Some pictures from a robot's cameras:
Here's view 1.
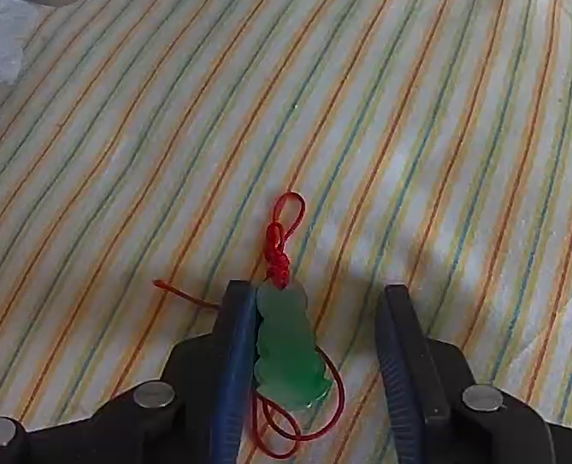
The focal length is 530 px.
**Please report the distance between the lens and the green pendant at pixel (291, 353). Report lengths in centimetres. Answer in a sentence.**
From the lens, the green pendant at pixel (291, 353) is about 11.4 cm away.

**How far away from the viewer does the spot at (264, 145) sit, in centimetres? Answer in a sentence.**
The camera is separated from the spot at (264, 145) by 14.0 cm.

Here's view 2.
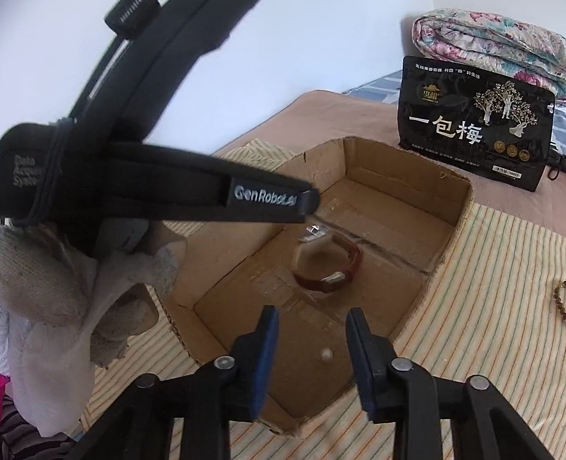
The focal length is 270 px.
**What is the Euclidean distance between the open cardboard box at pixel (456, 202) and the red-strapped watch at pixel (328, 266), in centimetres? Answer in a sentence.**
From the open cardboard box at pixel (456, 202) to the red-strapped watch at pixel (328, 266) it is 14.5 cm.

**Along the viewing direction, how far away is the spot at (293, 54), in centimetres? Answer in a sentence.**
From the viewpoint of this photo, the spot at (293, 54) is 51.8 cm away.

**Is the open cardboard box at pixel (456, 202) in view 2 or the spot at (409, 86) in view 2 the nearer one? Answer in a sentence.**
Checking the open cardboard box at pixel (456, 202) in view 2 against the spot at (409, 86) in view 2, the one with less depth is the open cardboard box at pixel (456, 202) in view 2.

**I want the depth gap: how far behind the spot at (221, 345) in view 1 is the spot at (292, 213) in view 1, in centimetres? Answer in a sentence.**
The range offset of the spot at (292, 213) in view 1 beyond the spot at (221, 345) in view 1 is 3.4 cm.

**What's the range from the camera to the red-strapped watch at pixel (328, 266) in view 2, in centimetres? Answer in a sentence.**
From the look of it, the red-strapped watch at pixel (328, 266) in view 2 is 23.1 cm from the camera.

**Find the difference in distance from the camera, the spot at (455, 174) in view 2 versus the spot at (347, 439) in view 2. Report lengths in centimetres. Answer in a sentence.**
From the viewpoint, the spot at (455, 174) in view 2 is farther than the spot at (347, 439) in view 2 by approximately 7.4 cm.

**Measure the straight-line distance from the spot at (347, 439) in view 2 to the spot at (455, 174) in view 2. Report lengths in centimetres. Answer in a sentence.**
Measured point to point, the spot at (347, 439) in view 2 and the spot at (455, 174) in view 2 are 24.3 cm apart.

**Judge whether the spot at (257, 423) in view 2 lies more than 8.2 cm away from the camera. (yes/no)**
yes

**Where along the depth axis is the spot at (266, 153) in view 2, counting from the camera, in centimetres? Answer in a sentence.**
The spot at (266, 153) in view 2 lies at roughly 41.4 cm from the camera.

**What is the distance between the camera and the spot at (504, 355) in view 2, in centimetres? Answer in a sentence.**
The spot at (504, 355) in view 2 appears at a camera distance of 13.8 cm.

